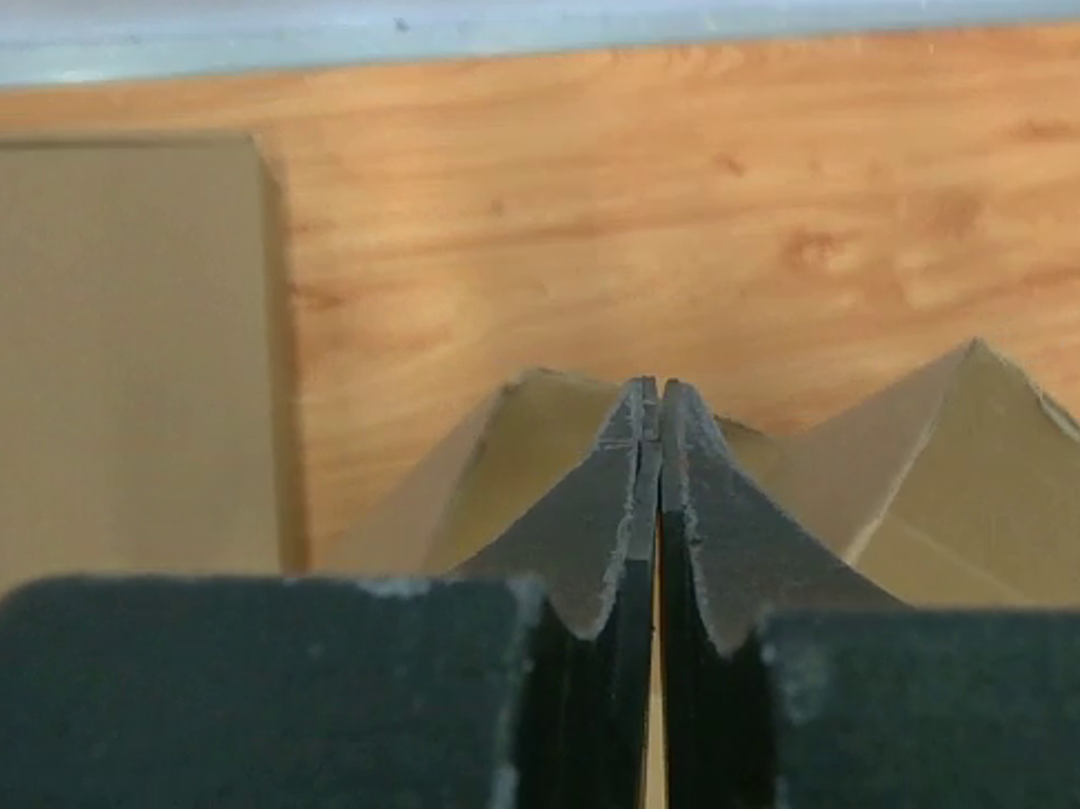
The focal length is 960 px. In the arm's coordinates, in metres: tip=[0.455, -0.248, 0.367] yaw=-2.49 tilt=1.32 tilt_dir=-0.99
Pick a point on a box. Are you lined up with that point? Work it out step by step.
Box: at (18, 403)
Spot straight below the gripper: (453, 605)
Error right in the image ≈ -0.184 m
Error up in the image ≈ 0.064 m
Image right, in the arm's axes = (cos(yaw), sin(yaw)) = (cos(-2.49), sin(-2.49)) = (-0.795, -0.606)
Image up, in the arm's axes = (-sin(yaw), cos(yaw)) = (0.606, -0.795)
Move = error right · image right + error up · image up = -0.184 · (-0.795, -0.606) + 0.064 · (0.606, -0.795) = (0.185, 0.061) m
Goal = tip + move = (0.455, -0.248) + (0.185, 0.061) = (0.640, -0.187) m
Length of the move = √(0.185² + 0.061²) = 0.195 m
Lined up (within 0.02 m)? 0.195 ≥ 0.02, so no
